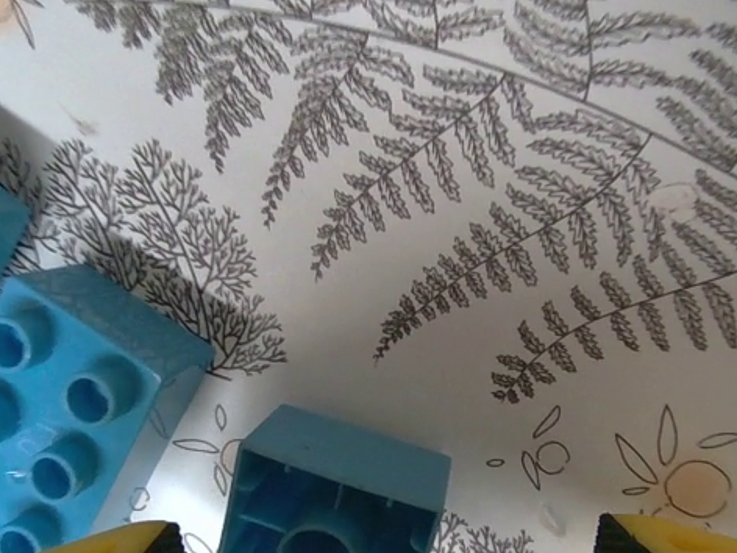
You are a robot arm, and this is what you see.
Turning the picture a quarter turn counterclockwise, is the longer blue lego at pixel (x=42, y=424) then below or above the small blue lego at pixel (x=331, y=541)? below
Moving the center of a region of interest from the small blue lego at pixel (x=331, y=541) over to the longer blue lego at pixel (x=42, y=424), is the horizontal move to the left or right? left
